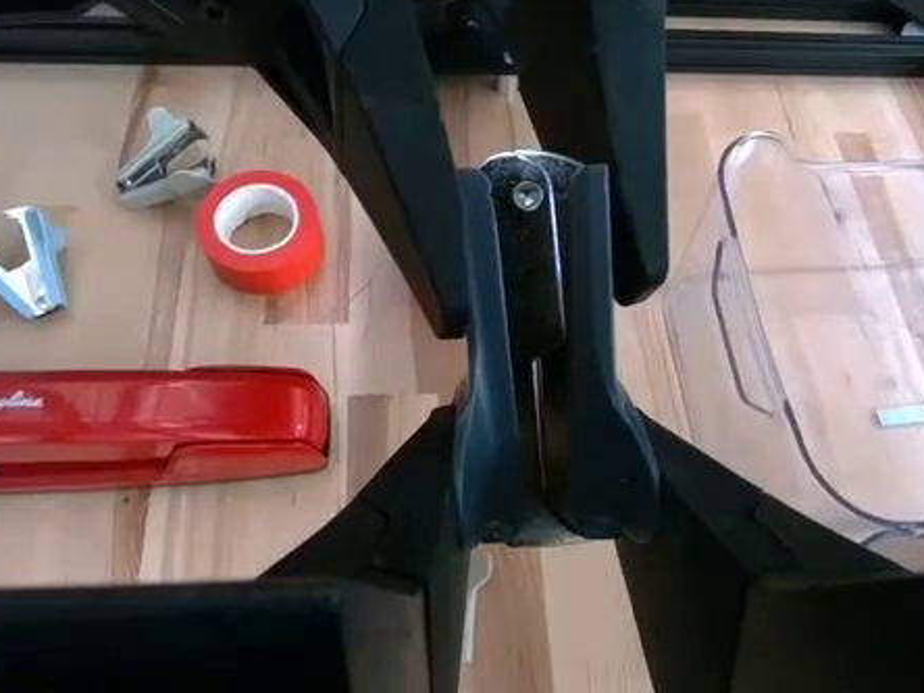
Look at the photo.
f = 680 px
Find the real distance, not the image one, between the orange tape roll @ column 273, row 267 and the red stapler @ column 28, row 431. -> 127 millimetres
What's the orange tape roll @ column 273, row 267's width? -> 59 millimetres
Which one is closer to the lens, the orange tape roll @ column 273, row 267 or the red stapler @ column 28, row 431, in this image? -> the red stapler
